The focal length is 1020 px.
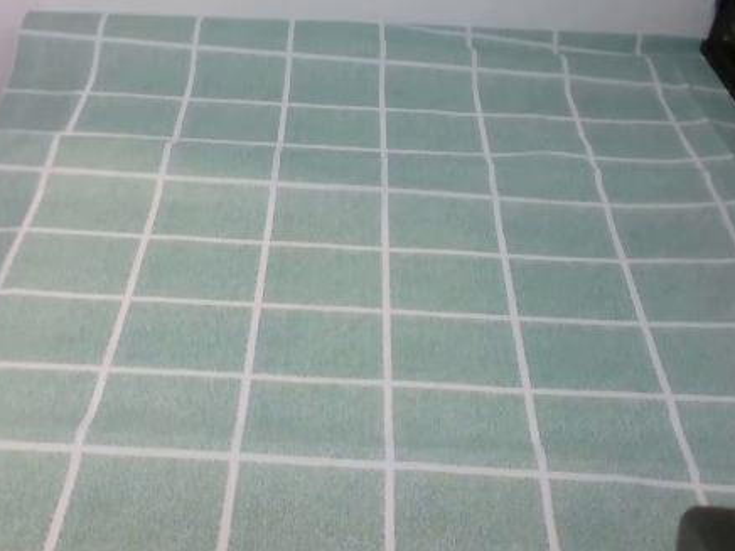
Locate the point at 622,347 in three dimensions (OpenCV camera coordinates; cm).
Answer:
(9.5, 2.7, 38.1)

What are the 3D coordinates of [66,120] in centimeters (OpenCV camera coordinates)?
(-14.0, -7.2, 48.5)

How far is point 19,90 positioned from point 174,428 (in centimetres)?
24.6

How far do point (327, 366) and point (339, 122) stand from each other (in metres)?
0.176

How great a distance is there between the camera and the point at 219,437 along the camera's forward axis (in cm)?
33.2

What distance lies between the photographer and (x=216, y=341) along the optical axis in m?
0.370

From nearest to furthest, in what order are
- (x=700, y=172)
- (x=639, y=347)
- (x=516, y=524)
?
(x=516, y=524) → (x=639, y=347) → (x=700, y=172)

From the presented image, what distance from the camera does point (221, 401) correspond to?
1.134 feet

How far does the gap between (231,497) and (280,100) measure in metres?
0.255

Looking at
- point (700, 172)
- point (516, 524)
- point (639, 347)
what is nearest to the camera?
point (516, 524)

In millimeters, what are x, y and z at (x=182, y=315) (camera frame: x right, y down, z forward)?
(-69, 15, 380)

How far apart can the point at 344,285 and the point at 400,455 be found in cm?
9.2

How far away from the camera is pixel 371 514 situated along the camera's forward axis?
0.310m

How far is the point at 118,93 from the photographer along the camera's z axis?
508 millimetres

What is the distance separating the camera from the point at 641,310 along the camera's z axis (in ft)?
1.308

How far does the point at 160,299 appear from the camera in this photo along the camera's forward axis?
38.7 cm

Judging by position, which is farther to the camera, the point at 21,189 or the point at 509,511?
the point at 21,189

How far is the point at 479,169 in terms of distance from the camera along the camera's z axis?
1.564 feet

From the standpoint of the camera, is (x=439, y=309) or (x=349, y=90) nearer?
(x=439, y=309)

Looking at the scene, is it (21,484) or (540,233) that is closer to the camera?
(21,484)

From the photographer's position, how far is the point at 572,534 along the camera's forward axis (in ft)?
1.014

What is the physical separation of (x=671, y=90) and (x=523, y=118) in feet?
0.303

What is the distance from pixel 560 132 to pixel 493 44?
9.4 centimetres
